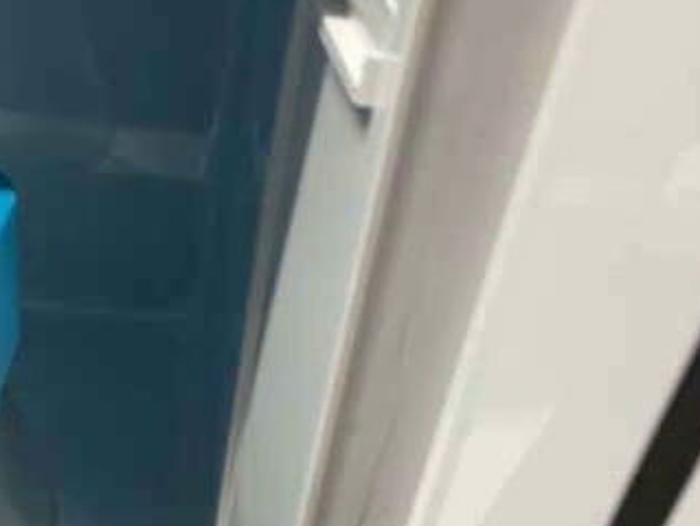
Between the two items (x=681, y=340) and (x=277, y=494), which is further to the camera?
(x=277, y=494)

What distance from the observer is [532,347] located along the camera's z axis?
11.1 cm

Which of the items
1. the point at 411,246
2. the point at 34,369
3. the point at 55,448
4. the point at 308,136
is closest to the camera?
the point at 411,246

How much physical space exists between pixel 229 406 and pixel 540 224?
14.8 cm

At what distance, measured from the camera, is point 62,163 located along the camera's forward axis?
0.317m

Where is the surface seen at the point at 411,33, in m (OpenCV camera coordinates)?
(0.006, -0.025, 0.112)

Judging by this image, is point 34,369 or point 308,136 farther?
point 34,369

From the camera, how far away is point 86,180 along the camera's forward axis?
321mm

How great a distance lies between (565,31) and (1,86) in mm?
239

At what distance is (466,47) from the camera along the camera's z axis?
0.369ft

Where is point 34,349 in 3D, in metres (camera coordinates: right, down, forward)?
(-0.108, 0.029, 0.316)

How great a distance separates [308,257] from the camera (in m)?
0.158

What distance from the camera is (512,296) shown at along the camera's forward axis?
11.3 centimetres

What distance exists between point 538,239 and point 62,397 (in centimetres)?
22.4

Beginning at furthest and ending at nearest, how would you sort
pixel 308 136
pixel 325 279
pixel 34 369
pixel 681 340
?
pixel 34 369
pixel 308 136
pixel 325 279
pixel 681 340

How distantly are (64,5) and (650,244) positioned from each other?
0.243 meters

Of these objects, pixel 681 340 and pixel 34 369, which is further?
pixel 34 369

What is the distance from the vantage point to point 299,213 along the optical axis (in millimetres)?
169

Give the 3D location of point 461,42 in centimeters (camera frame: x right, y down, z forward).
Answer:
(1.2, -2.4, 11.2)

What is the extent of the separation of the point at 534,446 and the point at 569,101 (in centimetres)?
3.8

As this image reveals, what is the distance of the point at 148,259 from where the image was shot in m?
0.337

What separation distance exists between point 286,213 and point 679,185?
97 mm

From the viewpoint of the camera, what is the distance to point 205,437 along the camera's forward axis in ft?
0.943
